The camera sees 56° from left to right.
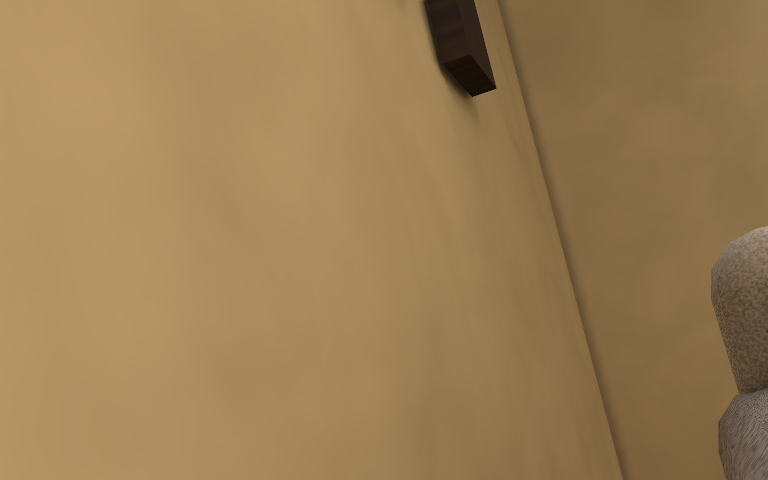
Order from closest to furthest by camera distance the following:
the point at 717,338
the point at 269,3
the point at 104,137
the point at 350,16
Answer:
the point at 104,137 → the point at 269,3 → the point at 350,16 → the point at 717,338

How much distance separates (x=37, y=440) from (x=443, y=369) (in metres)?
0.677

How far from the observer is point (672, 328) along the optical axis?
2518mm

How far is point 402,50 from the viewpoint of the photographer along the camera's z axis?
123.4cm

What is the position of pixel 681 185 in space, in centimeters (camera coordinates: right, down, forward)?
(105.2, -19.3, 255.2)

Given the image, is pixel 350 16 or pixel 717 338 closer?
pixel 350 16

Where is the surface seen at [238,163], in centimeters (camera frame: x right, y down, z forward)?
(-12.3, -6.5, 60.9)

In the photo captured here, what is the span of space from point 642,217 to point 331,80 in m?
1.987

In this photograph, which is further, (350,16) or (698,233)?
(698,233)

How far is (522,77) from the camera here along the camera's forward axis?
2.801 metres

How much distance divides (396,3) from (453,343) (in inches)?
24.47

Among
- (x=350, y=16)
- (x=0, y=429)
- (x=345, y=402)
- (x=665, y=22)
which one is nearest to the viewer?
(x=0, y=429)

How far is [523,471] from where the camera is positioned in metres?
1.239

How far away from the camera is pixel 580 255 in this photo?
8.714 ft

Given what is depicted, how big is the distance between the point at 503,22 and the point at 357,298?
7.649 feet

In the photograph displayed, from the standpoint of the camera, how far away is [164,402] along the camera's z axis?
1.461 ft

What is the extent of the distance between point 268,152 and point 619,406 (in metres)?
2.216

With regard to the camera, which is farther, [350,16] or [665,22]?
[665,22]

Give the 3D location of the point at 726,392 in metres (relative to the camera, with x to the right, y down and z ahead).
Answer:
(1.157, 0.515, 2.437)

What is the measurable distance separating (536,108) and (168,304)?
246.9 centimetres

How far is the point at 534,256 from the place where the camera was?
199.8 cm

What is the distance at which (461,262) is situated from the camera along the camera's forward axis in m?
1.224

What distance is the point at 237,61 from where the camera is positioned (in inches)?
25.85
